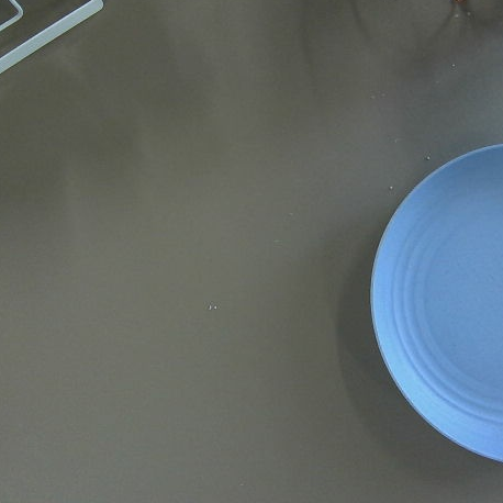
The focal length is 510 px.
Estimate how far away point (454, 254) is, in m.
0.389
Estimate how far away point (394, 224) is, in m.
0.372
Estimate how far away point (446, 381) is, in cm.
37.6
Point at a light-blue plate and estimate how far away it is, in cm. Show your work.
Position in the image: (489, 289)
Edge pixels: (489, 147), (489, 456)
Span in pixels = 456 - 147 = 309 px
True span ≈ 21.9 cm
Depth = focal length * true span / span in pixels = 510 * 21.9 / 309 = 36.1 cm
